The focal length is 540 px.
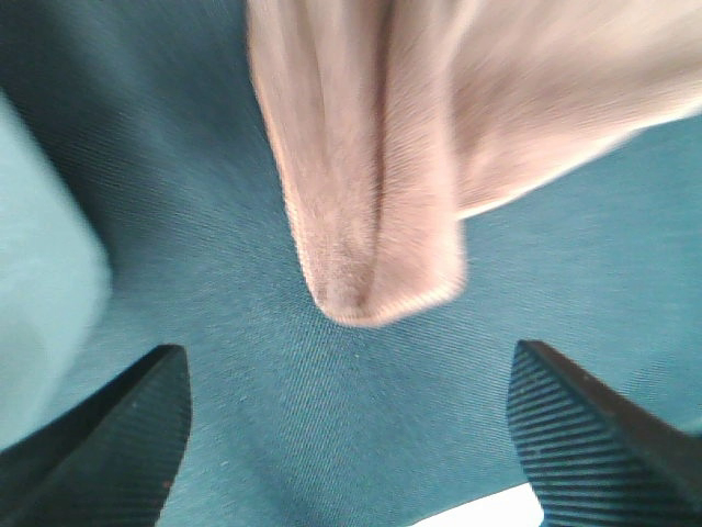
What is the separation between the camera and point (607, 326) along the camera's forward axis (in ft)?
0.96

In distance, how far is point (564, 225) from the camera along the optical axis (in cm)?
27.2

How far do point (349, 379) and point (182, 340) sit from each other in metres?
0.09

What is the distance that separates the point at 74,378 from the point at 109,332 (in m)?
0.03

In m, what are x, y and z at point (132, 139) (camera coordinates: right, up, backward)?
(-0.098, 0.045, -0.247)

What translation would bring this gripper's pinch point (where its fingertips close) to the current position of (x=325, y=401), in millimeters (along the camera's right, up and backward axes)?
(-13, -57, -178)

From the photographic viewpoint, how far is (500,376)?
0.30 meters

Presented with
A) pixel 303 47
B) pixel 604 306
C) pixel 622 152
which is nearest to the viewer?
pixel 303 47

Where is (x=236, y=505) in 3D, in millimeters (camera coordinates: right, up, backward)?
(-66, -155, -319)

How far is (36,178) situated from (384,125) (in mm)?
149

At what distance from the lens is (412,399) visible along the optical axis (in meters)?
0.30

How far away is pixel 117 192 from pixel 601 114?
22.7cm

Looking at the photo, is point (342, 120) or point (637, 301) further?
point (637, 301)

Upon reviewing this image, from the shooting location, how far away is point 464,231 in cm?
27.0

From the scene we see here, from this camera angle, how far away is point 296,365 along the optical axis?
0.29 m

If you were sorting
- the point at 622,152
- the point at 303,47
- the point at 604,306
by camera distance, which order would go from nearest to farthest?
the point at 303,47, the point at 622,152, the point at 604,306

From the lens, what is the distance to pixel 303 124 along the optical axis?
0.804 feet

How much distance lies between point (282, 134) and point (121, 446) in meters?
0.18

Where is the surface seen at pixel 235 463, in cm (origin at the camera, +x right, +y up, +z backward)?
(-6.4, -12.7, -30.9)

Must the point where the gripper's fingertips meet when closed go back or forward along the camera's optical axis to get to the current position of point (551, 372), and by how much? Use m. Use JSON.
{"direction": "back", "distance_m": 0.020}

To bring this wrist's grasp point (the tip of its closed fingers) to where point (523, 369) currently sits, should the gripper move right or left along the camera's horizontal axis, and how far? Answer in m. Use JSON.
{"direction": "right", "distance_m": 0.036}

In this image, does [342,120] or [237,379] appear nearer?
[342,120]

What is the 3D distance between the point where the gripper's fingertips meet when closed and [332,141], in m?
0.15

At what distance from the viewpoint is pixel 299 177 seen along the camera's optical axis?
253 millimetres

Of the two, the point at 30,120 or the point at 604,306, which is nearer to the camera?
the point at 30,120

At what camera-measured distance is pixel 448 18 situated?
23.1cm

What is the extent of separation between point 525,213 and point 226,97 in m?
0.15
